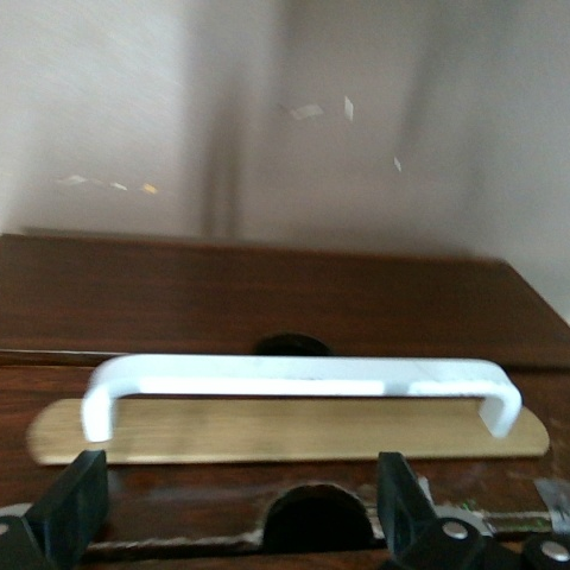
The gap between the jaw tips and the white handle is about 3.8 cm.
